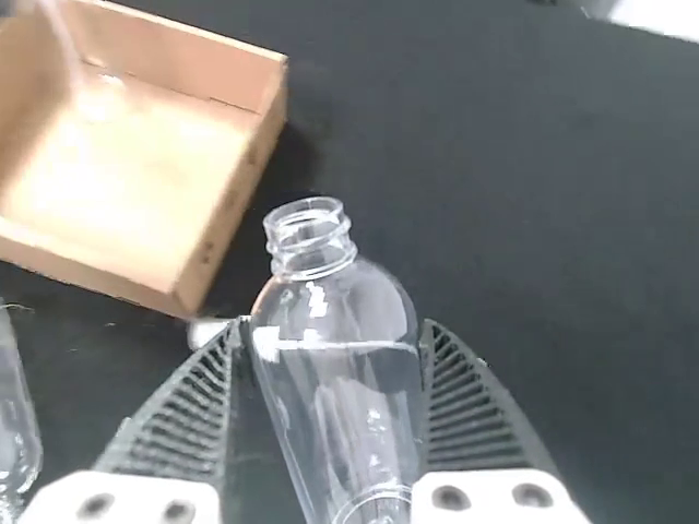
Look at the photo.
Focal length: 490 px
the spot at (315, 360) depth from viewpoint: 113 millimetres
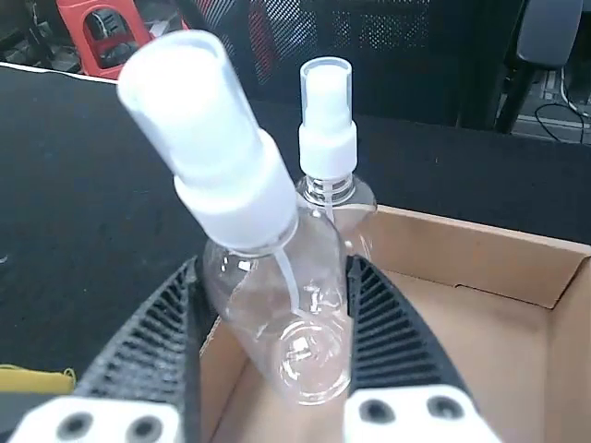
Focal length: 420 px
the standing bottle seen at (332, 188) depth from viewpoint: 182 millimetres
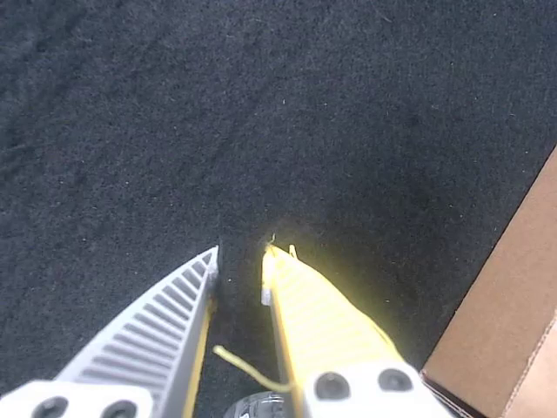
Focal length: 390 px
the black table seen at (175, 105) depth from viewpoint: 155 millimetres
